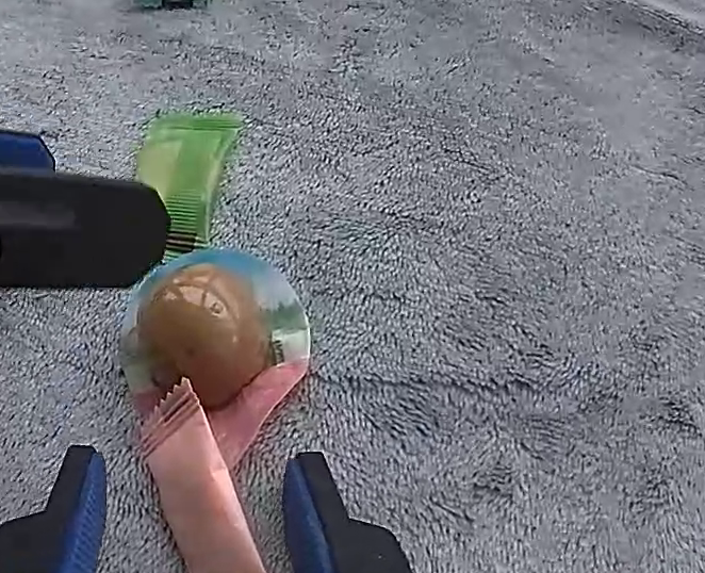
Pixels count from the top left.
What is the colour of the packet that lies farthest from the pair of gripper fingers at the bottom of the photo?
That packet is green.
Measure the straight-line distance from the surface at (142, 342) to the surface at (443, 114). Measure in mm. No need to be exact.
About 100 millimeters
how far the grey fleece blanket at (556, 289) from the slim pink foil stick packet at (211, 535)
Measure in mm. No need to be exact.
About 93 millimeters
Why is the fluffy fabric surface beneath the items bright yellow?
The fluffy fabric surface is not bright yellow; it is grey.
Could you estimate how far the slim pink foil stick packet at (211, 535) is from the camera (mm)? No need to be exact.
About 114 millimeters
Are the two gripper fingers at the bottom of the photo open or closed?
The two gripper fingers are open, with a gap between them.
